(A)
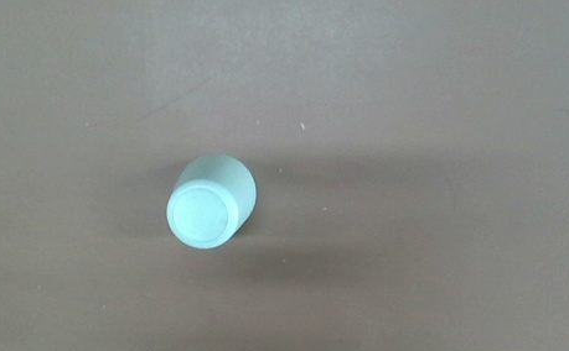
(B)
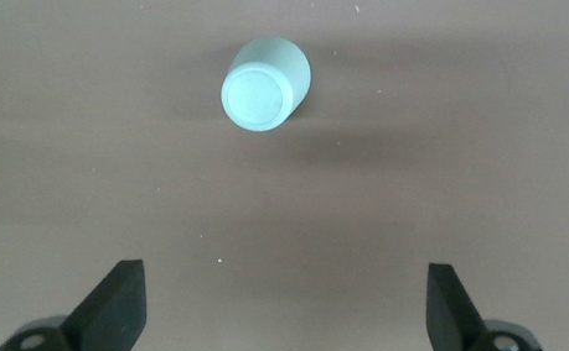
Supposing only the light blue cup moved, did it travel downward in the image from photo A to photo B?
no
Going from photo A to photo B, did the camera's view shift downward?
yes
